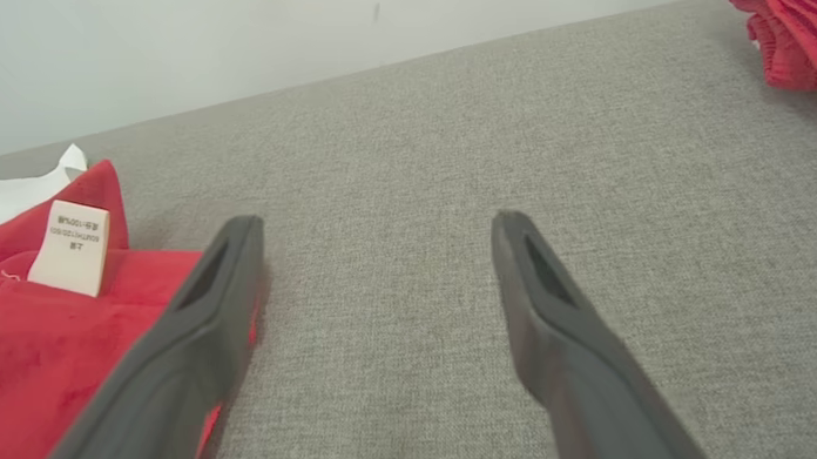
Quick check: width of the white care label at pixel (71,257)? Best guess: 0.025m.
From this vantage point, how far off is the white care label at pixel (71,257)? Its depth is about 0.212m.
